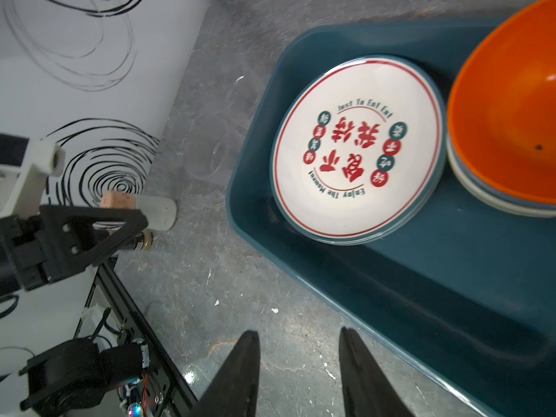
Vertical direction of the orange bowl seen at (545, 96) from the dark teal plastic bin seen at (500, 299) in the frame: up
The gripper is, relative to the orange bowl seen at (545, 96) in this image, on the left.
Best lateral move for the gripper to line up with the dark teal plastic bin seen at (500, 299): right.
